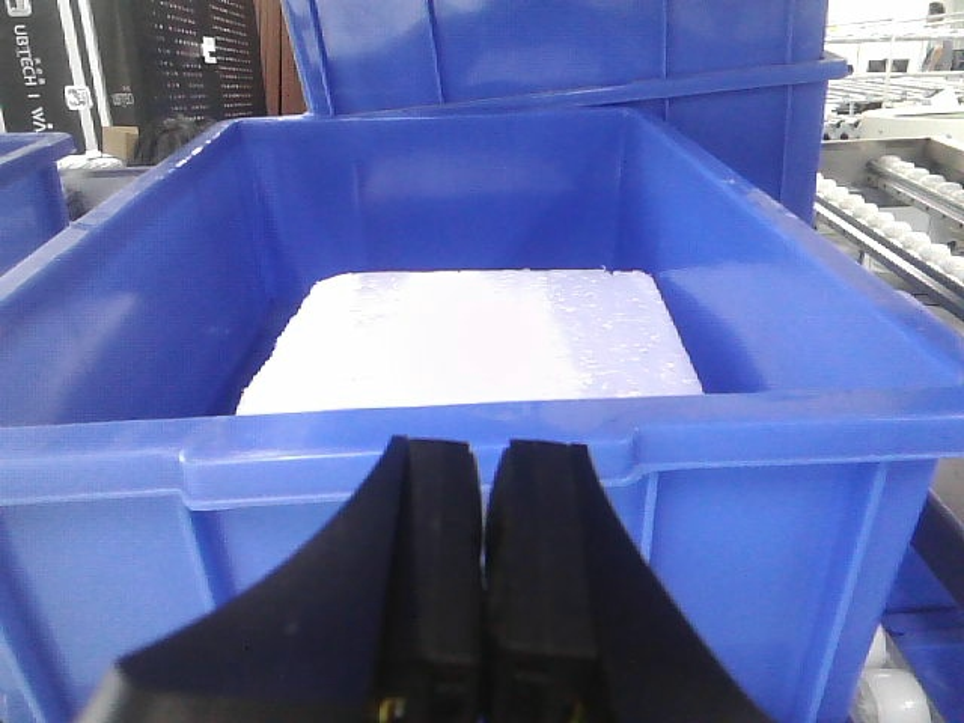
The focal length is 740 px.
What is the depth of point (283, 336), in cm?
47.0
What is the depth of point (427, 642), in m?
0.074
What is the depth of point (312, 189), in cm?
64.0
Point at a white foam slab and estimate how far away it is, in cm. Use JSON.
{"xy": [475, 339], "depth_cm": 44.5}
